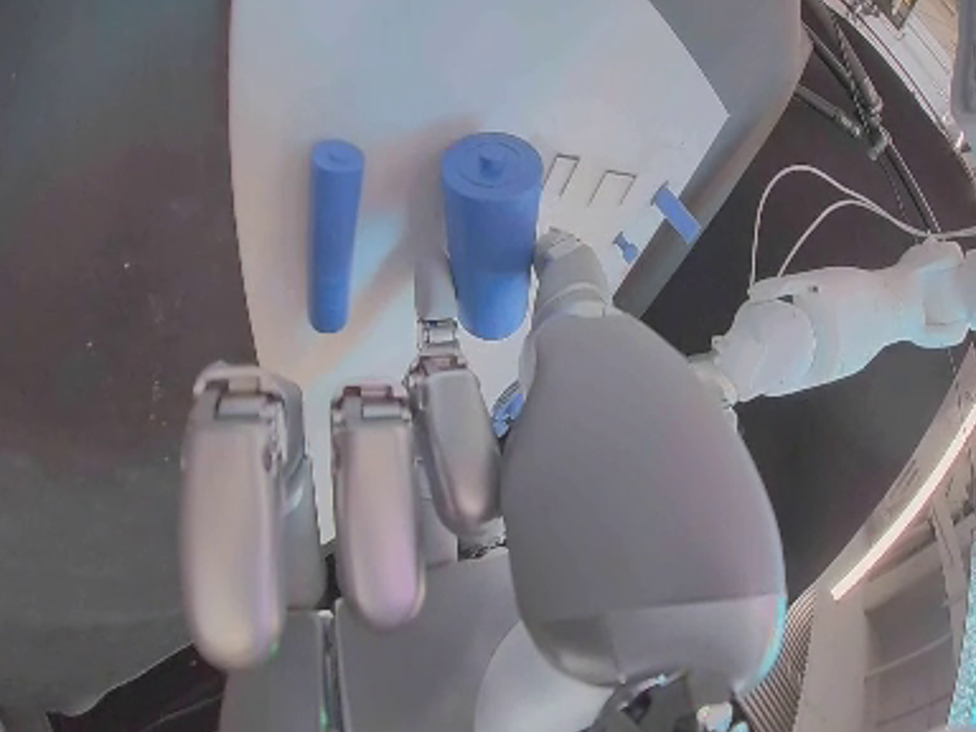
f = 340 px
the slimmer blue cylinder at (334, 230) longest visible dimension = 1.9 inches
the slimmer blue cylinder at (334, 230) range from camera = 3.2 inches
